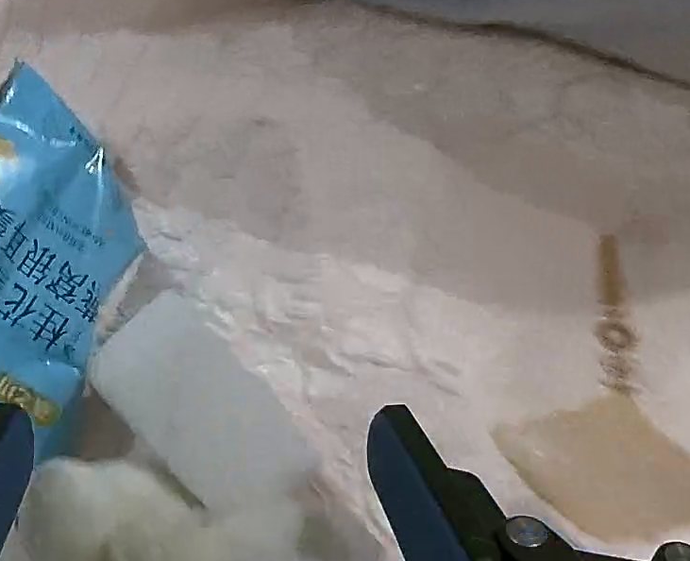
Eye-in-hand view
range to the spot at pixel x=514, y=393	166 mm
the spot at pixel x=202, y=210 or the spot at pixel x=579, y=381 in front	the spot at pixel x=579, y=381
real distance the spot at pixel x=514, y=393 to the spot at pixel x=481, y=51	130 mm
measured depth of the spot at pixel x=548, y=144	204 mm
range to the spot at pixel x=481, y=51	215 mm
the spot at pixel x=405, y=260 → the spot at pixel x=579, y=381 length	71 mm
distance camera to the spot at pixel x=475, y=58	216 mm
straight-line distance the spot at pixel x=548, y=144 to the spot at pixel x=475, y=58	45 mm
